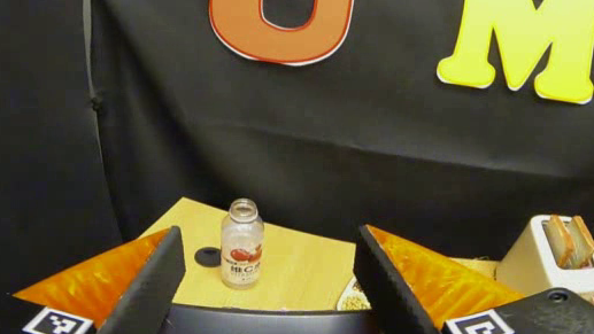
Question: In the actual world, point 244,142 is how far from point 557,94 (centimetres)? Leave out the unit.
Answer: 61.1

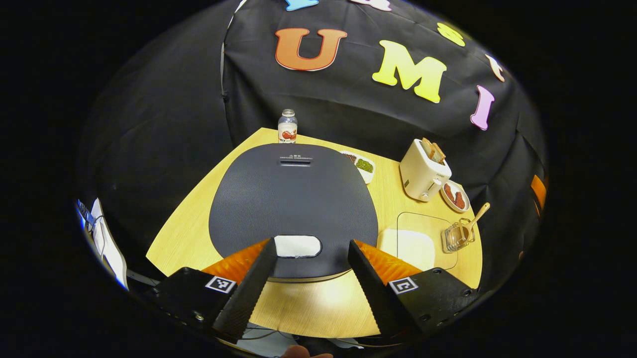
Question: In the actual world, point 360,113 is how far from point 333,72 (centimetres)? Leave out the unit.
Answer: 23.3

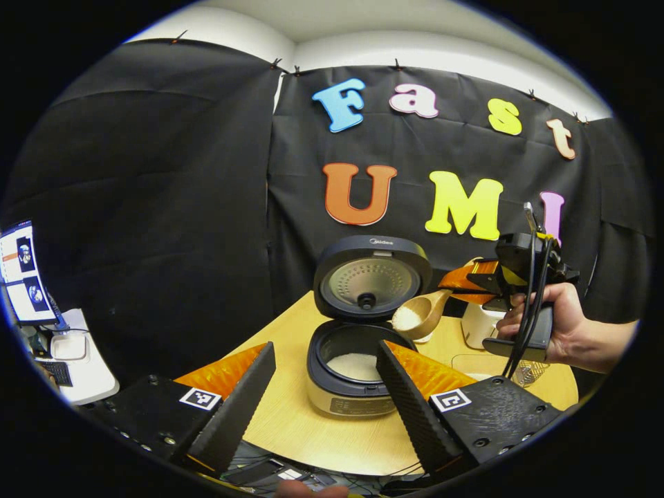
Question: In the actual world, point 230,186 is how far from point 301,288 (centimetres)? Leave out the unit.
Answer: 61.3

